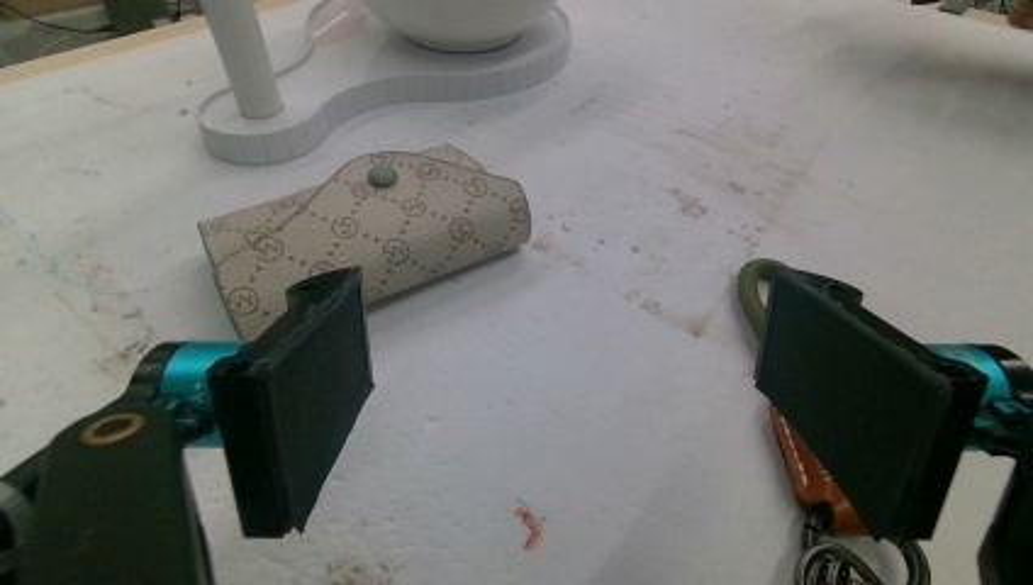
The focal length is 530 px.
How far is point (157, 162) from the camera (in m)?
0.242
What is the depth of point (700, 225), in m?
0.231
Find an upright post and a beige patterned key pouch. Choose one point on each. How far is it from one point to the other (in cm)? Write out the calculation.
Upright post: at (242, 57), depth ≈ 23.0 cm
Beige patterned key pouch: at (366, 230), depth ≈ 17.5 cm
Gap in the image plane ≈ 10.8 cm
Depth gap = 23.0 - 17.5 = 5.5 cm
Straight-line distance = sqrt(gap in the image plane^2 + depth gap^2) = sqrt(10.8^2 + 5.5^2) = 12.1 cm
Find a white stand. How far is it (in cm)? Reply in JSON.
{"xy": [366, 86], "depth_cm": 27.7}
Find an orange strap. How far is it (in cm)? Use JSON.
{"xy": [807, 478], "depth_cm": 14.3}
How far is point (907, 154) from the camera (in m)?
0.283
